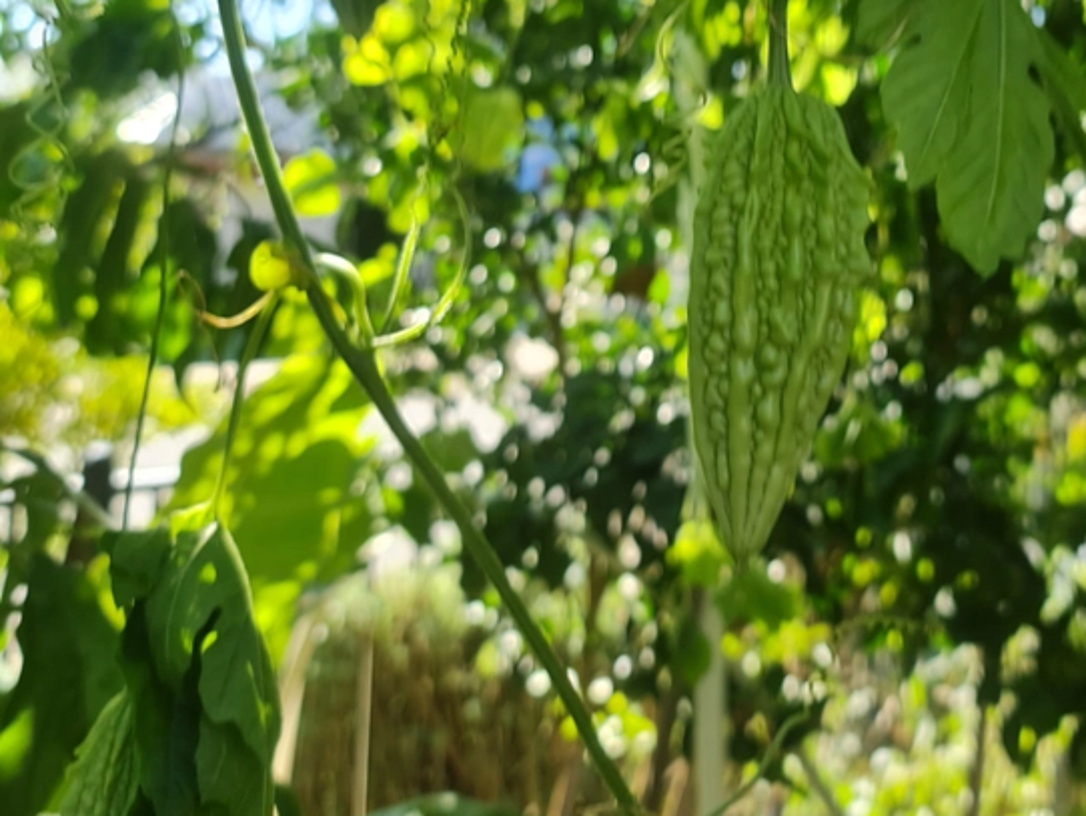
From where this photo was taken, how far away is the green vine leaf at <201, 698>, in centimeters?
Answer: About 73.7 cm
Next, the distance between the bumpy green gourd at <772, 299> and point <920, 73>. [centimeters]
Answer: About 12.7 cm
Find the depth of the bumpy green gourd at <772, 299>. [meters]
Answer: About 0.676 m
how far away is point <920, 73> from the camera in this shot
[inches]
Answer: About 29.3 in
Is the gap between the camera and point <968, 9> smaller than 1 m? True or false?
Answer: True
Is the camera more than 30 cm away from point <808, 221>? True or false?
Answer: True
